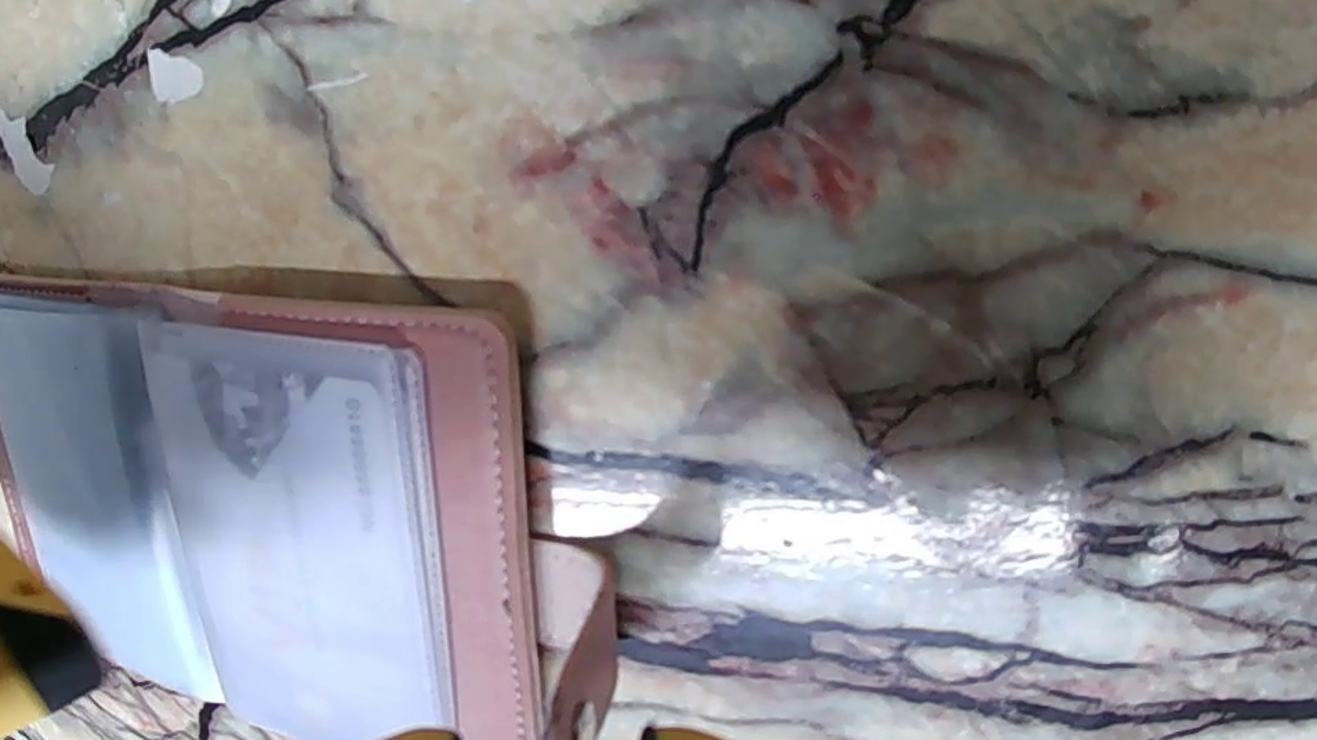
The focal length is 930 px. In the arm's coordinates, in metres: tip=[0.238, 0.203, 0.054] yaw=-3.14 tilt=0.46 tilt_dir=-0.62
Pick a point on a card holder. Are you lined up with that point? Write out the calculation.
Card holder: at (472, 488)
Where the gripper would land: (705, 478)
Offset right in the image: about -0.035 m
Offset up in the image: about -0.004 m
Image right, in the arm's axes = (cos(yaw), sin(yaw)) = (cos(-3.14), sin(-3.14)) = (-1.000, -0.002)
Image up, in the arm's axes = (-sin(yaw), cos(yaw)) = (0.002, -1.000)
Move = offset right * image right + offset up * image up = -0.035 * (-1.000, -0.002) + (-0.004) * (0.002, -1.000) = (0.035, 0.004) m
Goal = tip + move = (0.238, 0.203) + (0.035, 0.004) = (0.273, 0.207) m
Length of the move = sqrt(0.035^2 + 0.004^2) = 0.035 m
Lined up (within 0.02 m)? 0.035 >= 0.02, so no
